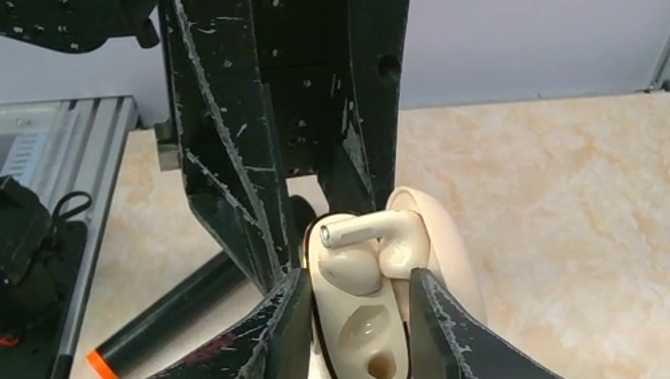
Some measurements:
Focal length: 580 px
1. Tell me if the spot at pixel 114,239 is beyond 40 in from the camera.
no
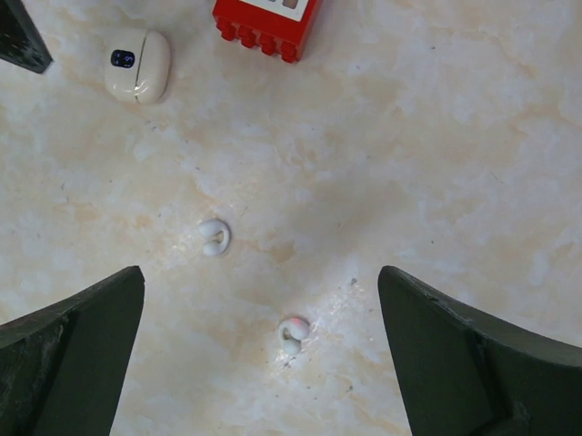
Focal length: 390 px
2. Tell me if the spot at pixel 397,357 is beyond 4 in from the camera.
yes
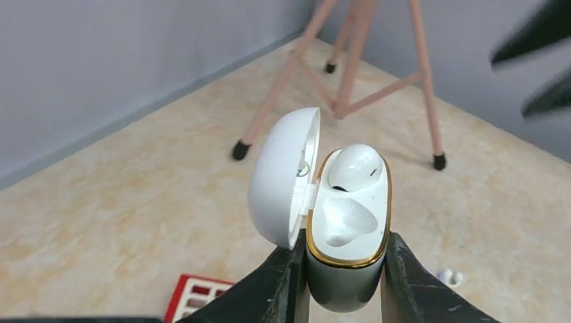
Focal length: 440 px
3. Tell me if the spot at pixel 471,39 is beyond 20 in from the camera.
yes
